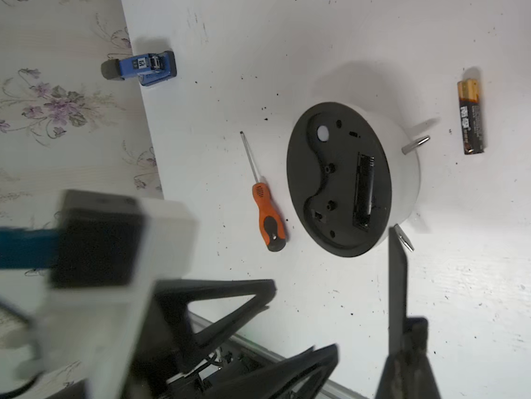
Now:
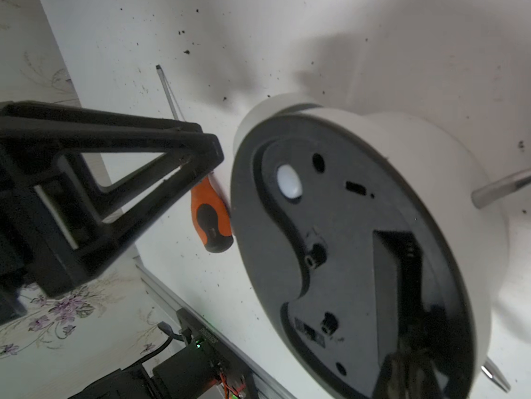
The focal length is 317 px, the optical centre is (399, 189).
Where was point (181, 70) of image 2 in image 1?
[258, 132]
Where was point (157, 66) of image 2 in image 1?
[241, 132]
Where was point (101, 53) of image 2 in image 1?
[192, 131]
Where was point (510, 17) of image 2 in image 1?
[437, 77]
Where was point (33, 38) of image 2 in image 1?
[130, 130]
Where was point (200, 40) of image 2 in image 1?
[276, 110]
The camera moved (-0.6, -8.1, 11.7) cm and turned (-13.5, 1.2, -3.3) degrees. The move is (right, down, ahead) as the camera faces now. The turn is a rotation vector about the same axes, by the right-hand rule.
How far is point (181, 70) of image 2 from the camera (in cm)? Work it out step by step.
Same point in image 1: (258, 132)
Lens distortion: small, but non-square pixels can throw off triangulation
Estimated depth ≈ 25.0 cm
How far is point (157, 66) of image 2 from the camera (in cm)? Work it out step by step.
Same point in image 1: (241, 132)
Lens distortion: small, but non-square pixels can throw off triangulation
Estimated depth ≈ 27.0 cm
